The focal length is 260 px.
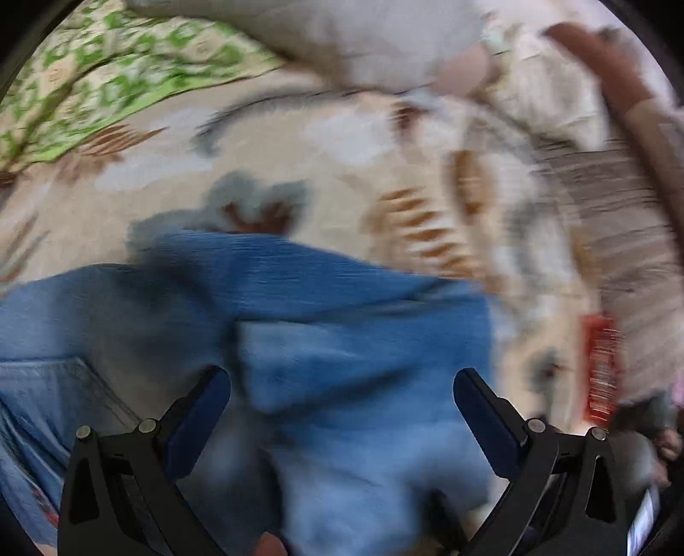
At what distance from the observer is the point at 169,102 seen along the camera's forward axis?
0.178 meters

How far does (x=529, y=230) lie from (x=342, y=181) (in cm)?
27.5

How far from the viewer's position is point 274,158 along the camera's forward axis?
7.64 inches

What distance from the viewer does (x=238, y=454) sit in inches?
4.76

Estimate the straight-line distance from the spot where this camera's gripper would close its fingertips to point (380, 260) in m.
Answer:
0.092

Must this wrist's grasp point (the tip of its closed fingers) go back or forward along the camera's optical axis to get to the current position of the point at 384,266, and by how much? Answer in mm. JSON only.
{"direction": "forward", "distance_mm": 63}

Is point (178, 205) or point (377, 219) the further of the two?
point (377, 219)

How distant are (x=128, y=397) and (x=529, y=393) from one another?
0.335 meters

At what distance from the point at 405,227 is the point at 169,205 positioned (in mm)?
191

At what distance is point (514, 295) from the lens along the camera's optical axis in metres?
0.234

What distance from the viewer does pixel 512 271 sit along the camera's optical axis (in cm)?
24.0

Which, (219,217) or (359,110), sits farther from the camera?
(359,110)

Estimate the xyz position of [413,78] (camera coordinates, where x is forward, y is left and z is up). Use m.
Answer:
(0.240, -0.093, 0.275)

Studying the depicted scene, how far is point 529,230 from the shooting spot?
0.291 m

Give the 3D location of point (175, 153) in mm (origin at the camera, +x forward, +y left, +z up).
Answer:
(166, 141, 120)

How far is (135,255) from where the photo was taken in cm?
13.7

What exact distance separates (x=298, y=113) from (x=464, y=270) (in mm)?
224

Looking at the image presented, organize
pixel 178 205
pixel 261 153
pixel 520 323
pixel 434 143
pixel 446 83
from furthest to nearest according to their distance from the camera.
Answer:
pixel 446 83, pixel 434 143, pixel 520 323, pixel 261 153, pixel 178 205

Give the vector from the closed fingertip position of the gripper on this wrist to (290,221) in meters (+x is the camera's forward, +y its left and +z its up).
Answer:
(0.051, 0.036, 0.087)

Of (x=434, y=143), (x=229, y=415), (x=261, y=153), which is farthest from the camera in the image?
(x=434, y=143)

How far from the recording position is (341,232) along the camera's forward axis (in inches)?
7.53

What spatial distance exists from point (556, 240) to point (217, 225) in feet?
1.462

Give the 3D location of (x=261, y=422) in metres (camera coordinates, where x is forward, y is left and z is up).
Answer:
(0.129, 0.044, -0.071)

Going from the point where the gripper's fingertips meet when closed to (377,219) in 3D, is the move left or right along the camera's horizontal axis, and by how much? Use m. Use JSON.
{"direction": "right", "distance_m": 0.030}

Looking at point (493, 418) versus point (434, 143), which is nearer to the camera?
point (493, 418)

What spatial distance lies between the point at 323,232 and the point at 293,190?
44 millimetres

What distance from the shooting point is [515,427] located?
2.47 inches
